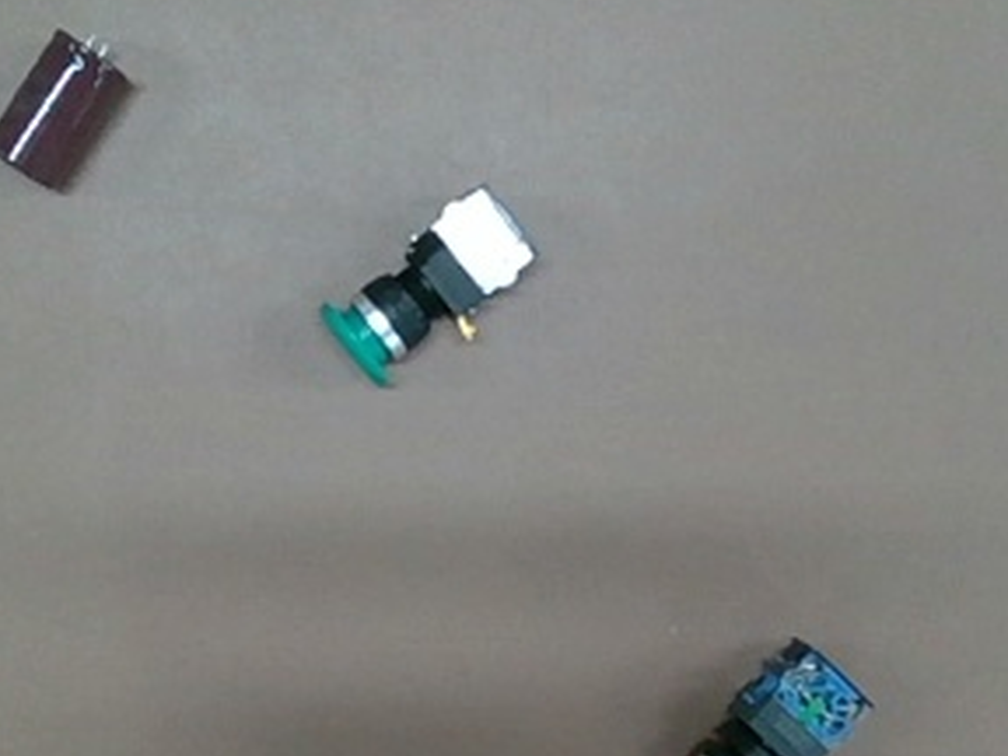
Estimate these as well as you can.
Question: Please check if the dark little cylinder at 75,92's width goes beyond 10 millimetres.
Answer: yes

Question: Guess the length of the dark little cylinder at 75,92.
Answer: around 54 millimetres

